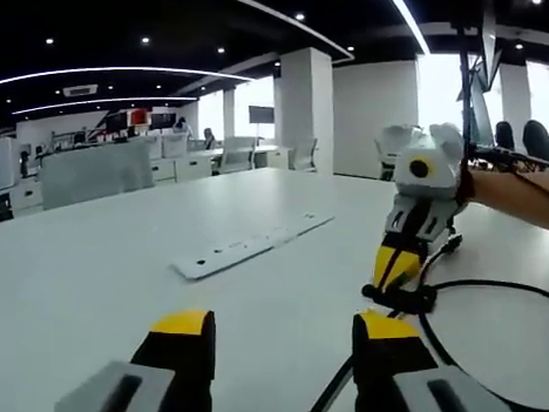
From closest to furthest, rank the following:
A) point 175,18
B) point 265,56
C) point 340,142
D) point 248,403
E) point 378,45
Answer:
1. point 248,403
2. point 175,18
3. point 378,45
4. point 265,56
5. point 340,142

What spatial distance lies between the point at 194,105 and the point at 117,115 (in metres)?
2.573

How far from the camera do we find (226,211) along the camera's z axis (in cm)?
50.2

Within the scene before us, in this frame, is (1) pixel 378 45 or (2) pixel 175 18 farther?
(1) pixel 378 45

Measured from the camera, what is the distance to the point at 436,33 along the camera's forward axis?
2572mm

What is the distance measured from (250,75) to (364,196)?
6145 millimetres

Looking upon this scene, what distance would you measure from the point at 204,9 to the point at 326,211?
3635 mm

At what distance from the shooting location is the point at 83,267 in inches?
10.04

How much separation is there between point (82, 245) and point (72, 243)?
0.032m

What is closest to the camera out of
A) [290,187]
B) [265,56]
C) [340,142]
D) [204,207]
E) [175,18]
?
[204,207]

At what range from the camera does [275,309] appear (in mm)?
210

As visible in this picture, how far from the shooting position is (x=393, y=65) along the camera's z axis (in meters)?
3.920

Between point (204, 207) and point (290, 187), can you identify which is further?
point (290, 187)

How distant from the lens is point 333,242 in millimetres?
347

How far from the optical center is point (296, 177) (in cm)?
88.3

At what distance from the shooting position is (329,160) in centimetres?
451.6

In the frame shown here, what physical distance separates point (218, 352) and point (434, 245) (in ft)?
1.037

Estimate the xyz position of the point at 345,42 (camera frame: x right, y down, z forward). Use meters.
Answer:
(1.313, -3.023, 3.754)

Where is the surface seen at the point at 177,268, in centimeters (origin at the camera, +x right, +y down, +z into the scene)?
(-11.4, 7.4, 27.2)

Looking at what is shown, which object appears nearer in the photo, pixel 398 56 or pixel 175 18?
pixel 175 18

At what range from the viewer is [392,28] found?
2.915 meters

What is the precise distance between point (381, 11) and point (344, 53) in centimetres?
158.0

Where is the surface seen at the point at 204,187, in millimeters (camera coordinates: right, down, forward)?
(-218, -57, 754)
